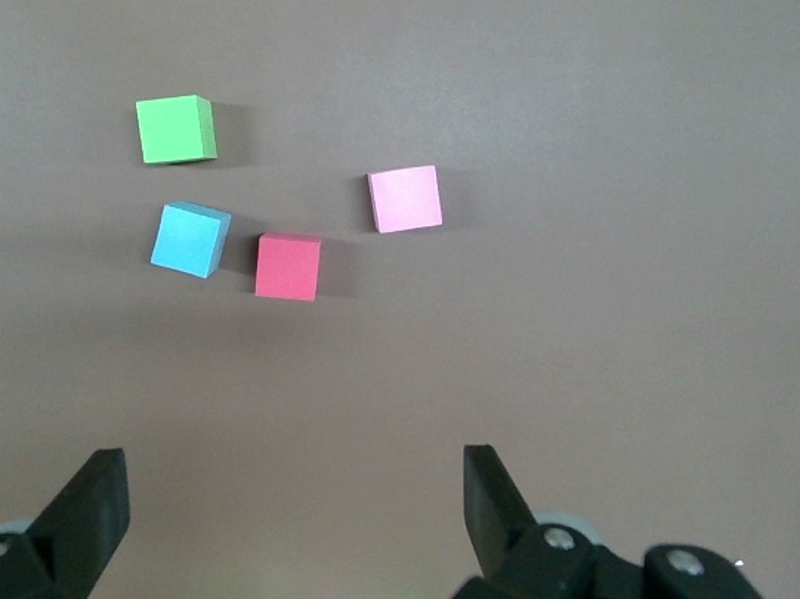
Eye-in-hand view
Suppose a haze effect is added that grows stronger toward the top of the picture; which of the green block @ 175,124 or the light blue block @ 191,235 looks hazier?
The green block.

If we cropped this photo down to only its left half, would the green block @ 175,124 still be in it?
Yes.

